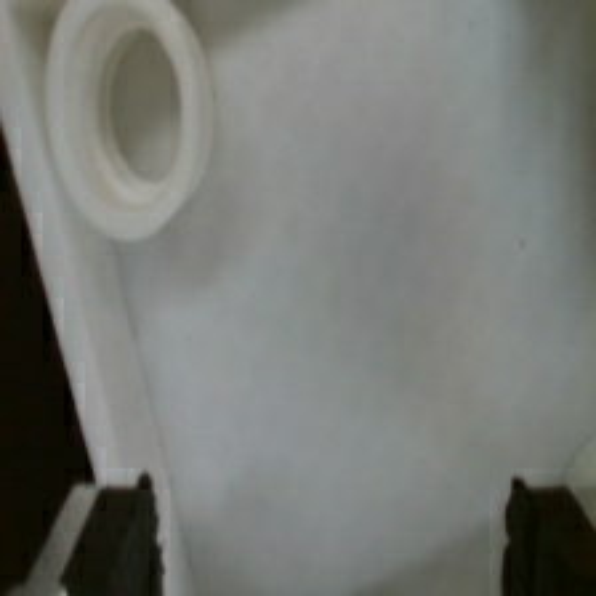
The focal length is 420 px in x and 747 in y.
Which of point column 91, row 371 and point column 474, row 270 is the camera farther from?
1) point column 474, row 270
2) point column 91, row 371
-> 1) point column 474, row 270
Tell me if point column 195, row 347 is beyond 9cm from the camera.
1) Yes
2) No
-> 1) Yes
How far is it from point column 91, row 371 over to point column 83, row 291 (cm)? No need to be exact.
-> 1cm
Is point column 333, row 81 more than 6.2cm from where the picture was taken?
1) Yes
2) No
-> 1) Yes
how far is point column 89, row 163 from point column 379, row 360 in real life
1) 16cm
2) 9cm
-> 2) 9cm
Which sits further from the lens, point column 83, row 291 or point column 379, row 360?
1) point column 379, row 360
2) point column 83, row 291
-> 1) point column 379, row 360
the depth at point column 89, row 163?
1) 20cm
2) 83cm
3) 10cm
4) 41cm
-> 3) 10cm
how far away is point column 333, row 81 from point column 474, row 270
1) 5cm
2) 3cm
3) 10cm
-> 1) 5cm
